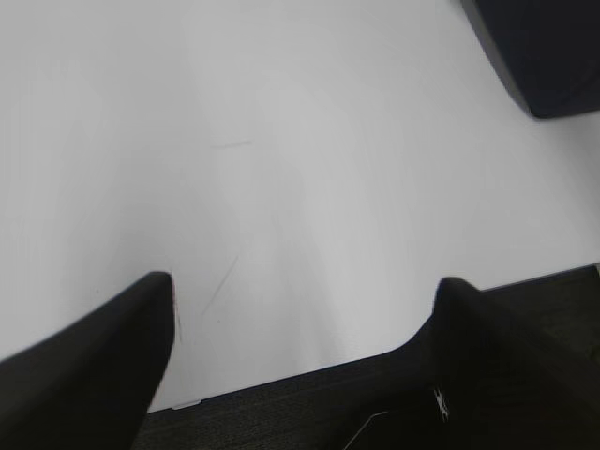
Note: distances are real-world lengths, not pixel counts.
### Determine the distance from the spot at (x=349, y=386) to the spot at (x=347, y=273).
Somewhere around 64.9 cm.

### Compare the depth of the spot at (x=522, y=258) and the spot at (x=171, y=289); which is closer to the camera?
The spot at (x=171, y=289) is the nearer one.

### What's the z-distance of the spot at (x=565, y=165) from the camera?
37.5 cm or so.

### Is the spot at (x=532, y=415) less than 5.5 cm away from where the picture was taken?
no

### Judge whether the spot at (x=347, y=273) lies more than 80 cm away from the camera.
no

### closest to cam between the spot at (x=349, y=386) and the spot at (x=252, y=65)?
The spot at (x=252, y=65) sits closer.

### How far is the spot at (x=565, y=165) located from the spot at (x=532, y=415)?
Roughly 35.4 cm in a straight line.

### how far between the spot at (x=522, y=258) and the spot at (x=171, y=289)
Best guess: 30.8 cm.

